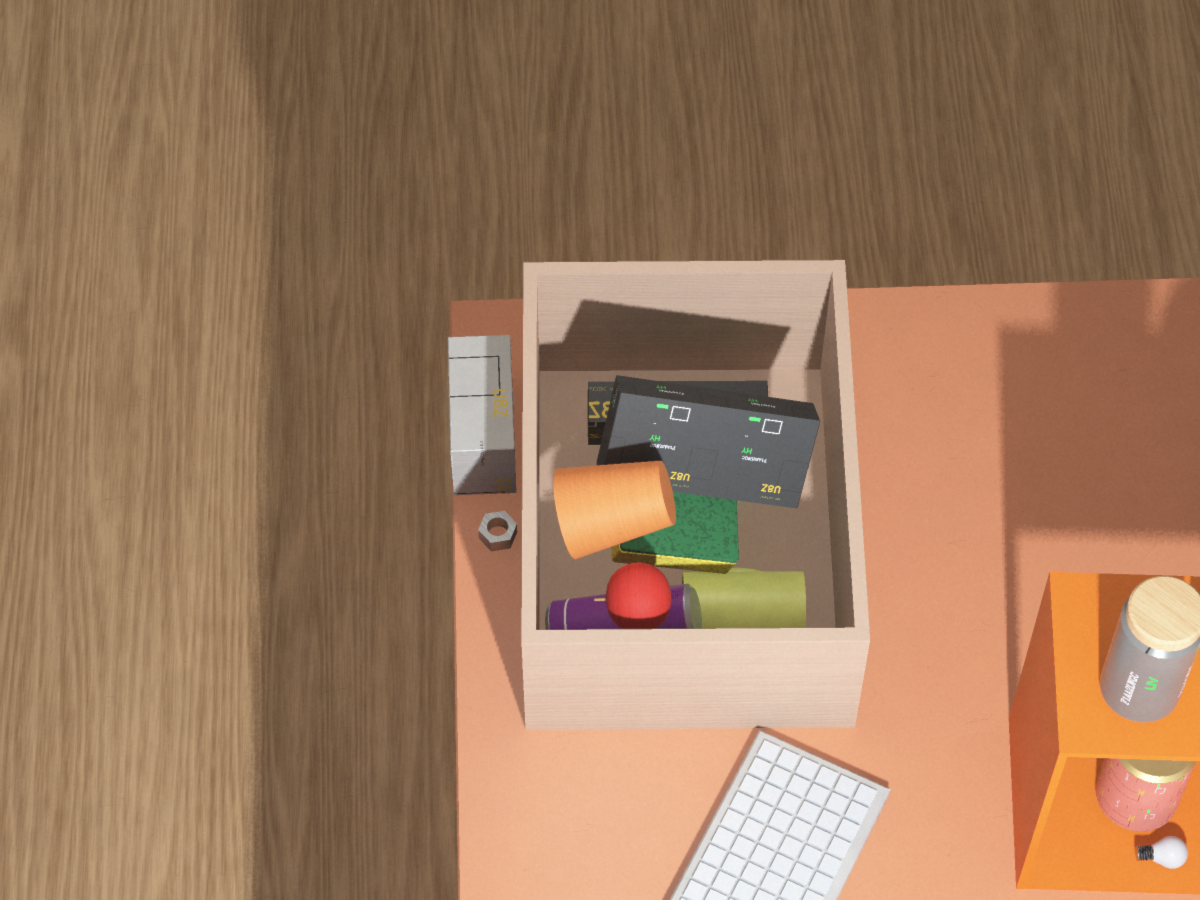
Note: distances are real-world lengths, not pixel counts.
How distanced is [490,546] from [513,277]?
1057mm

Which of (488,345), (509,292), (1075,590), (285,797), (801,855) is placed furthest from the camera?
(509,292)

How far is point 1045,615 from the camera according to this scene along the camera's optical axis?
2.41 m

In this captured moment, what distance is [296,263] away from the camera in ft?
12.23

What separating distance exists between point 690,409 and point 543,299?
23.1 centimetres

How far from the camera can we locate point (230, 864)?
129.54 inches

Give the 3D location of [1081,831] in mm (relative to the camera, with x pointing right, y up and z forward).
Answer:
(428, -339, 2559)

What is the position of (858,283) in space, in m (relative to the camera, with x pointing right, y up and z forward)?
(0.334, 0.215, 3.714)

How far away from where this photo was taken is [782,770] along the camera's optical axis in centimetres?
257.9

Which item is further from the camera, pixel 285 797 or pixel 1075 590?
pixel 285 797

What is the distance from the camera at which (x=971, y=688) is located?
264.1 centimetres

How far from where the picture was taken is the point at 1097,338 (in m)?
2.84

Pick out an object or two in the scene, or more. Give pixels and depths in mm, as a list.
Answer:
- bulb [1164, 852]: 2522 mm
- box [712, 439]: 2573 mm

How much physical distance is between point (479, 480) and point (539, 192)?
44.34 inches

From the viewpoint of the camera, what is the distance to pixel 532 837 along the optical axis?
256.3 cm

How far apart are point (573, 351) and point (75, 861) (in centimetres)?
95.1

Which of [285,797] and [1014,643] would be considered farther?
[285,797]

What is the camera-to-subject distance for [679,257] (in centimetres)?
373.5
